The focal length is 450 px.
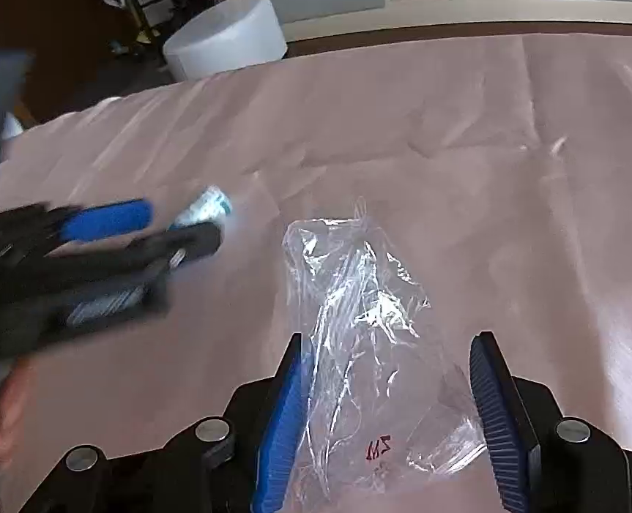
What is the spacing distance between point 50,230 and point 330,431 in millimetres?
167

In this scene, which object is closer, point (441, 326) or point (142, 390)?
point (441, 326)

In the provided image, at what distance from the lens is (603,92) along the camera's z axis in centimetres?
22.4

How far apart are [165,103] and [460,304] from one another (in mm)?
351

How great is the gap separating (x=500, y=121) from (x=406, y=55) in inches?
4.73

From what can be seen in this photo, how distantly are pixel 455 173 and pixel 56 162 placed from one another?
41.1 cm

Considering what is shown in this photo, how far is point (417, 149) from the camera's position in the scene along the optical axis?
24.3 cm

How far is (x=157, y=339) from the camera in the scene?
0.712ft

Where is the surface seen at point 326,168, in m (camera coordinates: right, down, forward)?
(0.005, -0.051, 0.258)

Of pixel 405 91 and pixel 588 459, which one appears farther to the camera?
pixel 405 91

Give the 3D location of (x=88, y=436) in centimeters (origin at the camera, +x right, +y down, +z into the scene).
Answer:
(-11.6, 8.9, 19.3)

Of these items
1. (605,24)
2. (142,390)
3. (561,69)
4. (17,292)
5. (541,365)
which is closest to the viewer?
(17,292)

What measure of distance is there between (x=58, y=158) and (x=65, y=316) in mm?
374

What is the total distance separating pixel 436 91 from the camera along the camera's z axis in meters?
0.276

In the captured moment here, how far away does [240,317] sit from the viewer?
0.684ft

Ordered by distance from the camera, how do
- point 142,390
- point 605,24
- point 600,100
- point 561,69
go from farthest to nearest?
point 605,24, point 561,69, point 600,100, point 142,390

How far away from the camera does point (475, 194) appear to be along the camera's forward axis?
0.208 metres

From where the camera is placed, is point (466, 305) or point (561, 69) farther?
point (561, 69)

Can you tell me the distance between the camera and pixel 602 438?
0.065 metres

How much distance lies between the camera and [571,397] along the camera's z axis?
0.133 meters

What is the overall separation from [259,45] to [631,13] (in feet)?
3.497

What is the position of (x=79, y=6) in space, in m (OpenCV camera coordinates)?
(-1.284, -1.246, 1.842)

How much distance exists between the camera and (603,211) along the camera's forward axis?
175 mm
